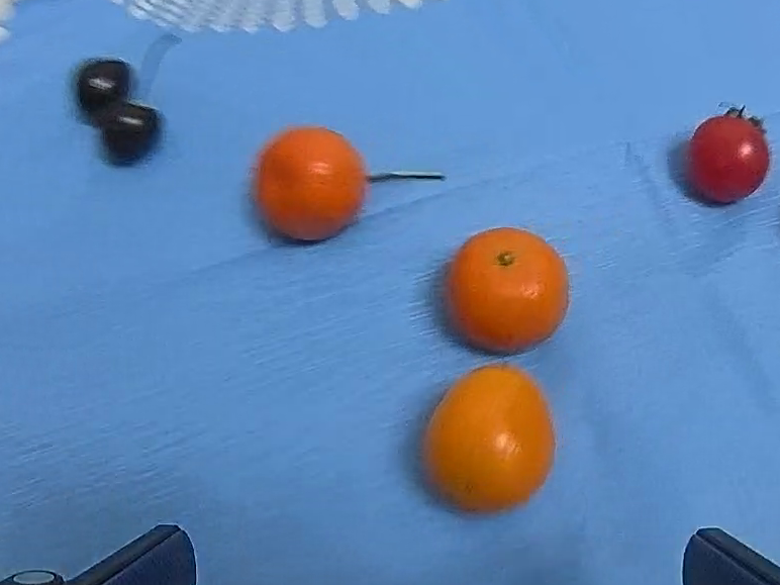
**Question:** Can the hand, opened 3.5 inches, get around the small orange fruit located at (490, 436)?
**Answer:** Yes.

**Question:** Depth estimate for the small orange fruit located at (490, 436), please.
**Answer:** Estimated at 0.196 meters.

